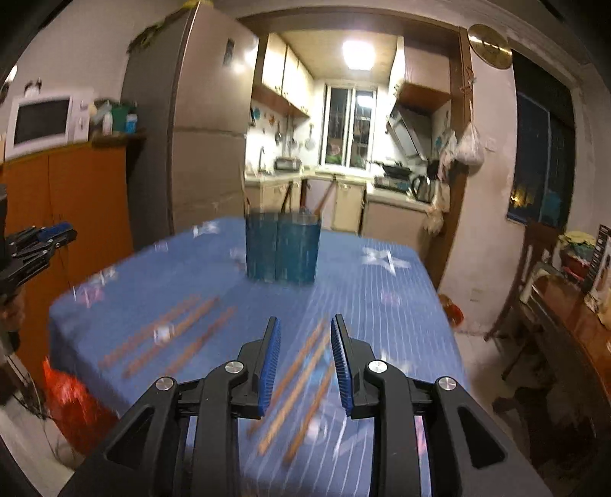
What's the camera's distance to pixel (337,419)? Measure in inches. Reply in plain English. From where the picture was taken, pixel (337,419) is about 8.4 in away.
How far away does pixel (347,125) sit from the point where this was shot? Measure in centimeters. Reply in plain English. Pixel (347,125) lies at roughly 310.4 cm from the camera.
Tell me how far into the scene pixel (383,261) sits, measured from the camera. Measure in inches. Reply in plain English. From the lens, pixel (383,261) is about 25.1 in away.
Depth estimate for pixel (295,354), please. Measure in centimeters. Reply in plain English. The depth of pixel (295,354) is 30.6 cm.
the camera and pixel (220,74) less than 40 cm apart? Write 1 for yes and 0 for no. 0
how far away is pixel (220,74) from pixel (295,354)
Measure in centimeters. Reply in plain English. The straight-line distance between pixel (295,354) and pixel (220,74) is 122.8 cm.
